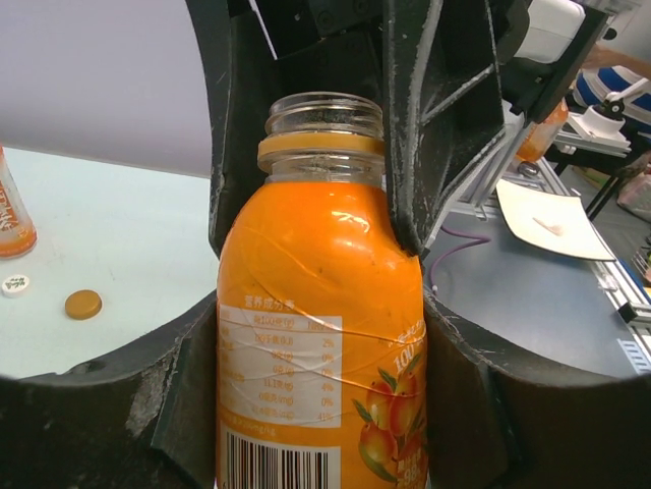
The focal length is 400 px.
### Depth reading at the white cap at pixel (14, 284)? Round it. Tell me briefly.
Maybe 50 cm.

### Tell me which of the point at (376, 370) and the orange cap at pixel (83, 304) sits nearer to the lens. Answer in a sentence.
The point at (376, 370) is closer to the camera.

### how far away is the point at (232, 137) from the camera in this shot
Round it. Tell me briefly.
Looks like 14 cm.

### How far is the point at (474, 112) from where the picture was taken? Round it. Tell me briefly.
15 cm.

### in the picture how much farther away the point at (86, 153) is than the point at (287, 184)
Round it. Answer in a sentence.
It's 67 cm deeper.

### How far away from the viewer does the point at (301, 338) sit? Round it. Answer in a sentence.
The camera is 10 cm from the point at (301, 338).

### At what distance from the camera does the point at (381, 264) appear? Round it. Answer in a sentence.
It's about 10 cm away.

